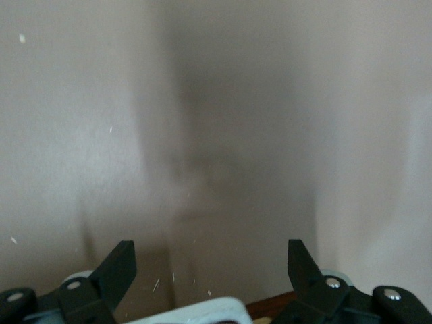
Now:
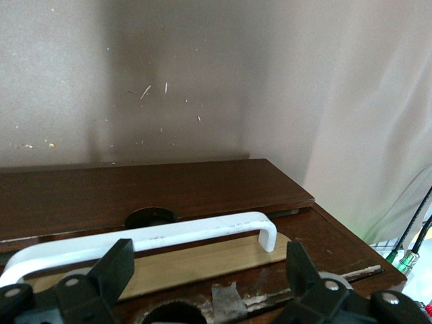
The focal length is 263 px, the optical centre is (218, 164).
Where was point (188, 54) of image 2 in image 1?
[189, 249]
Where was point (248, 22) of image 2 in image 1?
[238, 210]
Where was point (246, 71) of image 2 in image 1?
[246, 246]
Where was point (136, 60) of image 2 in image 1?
[145, 266]
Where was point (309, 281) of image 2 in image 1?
on the gripper
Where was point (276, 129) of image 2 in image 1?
hidden
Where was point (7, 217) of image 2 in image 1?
out of view
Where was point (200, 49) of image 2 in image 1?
[199, 242]
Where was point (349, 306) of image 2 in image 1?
on the gripper
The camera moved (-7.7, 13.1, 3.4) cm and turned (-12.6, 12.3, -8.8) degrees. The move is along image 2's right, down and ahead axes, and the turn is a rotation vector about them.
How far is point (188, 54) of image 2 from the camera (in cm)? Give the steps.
Same point in image 1: (189, 249)
Lens distortion: small
Corrected for the turn = (189, 249) rotated by (12.6, -12.3, 8.8) degrees = (124, 181)
Shift in y = 181 - 54 = 127 px
Pixels from centre = 181 - 164 = 17 px
Depth = (focal length * move down - pixels from centre * move ahead) / shift = (263 * 13.1 - 17 * 3.4) / 127 = (3445.3 - 57.8) / 127 = 3387.5 / 127 = 26.7 cm
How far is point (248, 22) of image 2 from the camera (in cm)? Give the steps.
Same point in image 1: (238, 210)
Lens distortion: small
Corrected for the turn = (238, 210) rotated by (12.6, -12.3, 8.8) degrees = (179, 150)
Shift in y = 150 - 22 = 128 px
Pixels from centre = 150 - 164 = -14 px
Depth = (focal length * move down - pixels from centre * move ahead) / shift = (263 * 13.1 - (-14) * 3.4) / 128 = (3445.3 - (-47.6)) / 128 = 3492.9 / 128 = 27.3 cm
